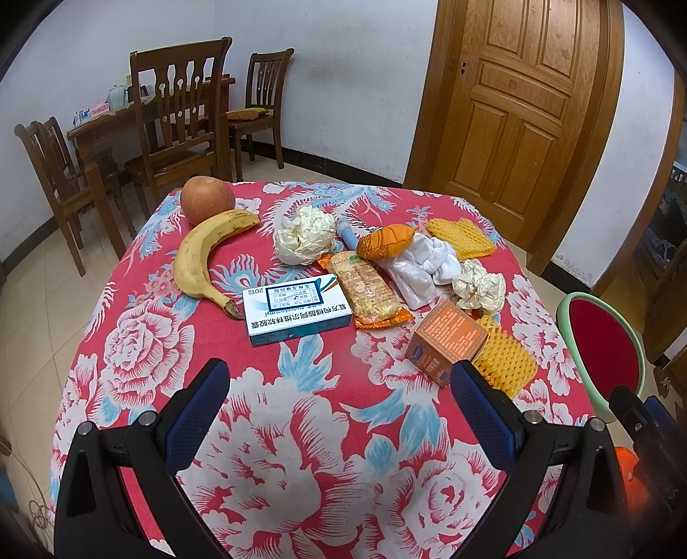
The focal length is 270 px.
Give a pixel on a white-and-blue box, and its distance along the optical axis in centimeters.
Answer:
(296, 312), 21.6 centimeters

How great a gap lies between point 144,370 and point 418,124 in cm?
148.8

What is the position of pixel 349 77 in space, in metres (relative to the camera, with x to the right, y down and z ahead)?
(0.038, -1.197, 1.241)

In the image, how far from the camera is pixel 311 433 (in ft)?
0.54

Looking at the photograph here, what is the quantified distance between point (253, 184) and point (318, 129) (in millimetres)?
1437

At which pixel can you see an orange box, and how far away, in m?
(445, 340), 0.181 m

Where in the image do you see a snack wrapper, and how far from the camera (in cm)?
(369, 289), 24.5 cm

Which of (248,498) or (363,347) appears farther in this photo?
(363,347)

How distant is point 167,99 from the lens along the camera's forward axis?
2.082 ft

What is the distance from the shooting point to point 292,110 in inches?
62.02

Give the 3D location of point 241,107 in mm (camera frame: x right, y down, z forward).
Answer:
(-799, -1364, 1670)

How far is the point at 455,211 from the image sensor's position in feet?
1.43

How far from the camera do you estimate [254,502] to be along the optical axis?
12.2 centimetres

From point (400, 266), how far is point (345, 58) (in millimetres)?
1583

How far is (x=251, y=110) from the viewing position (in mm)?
1461

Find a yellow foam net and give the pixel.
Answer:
[508, 366]

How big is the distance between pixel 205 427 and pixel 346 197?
388 millimetres

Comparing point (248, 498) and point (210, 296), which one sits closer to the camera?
point (248, 498)

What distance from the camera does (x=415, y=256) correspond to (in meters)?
0.27

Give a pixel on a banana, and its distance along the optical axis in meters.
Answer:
[202,257], 0.245 meters

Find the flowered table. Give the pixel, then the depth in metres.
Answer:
[300, 453], 0.153 metres

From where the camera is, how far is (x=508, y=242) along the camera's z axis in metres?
1.43

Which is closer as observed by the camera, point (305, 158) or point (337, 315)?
point (337, 315)
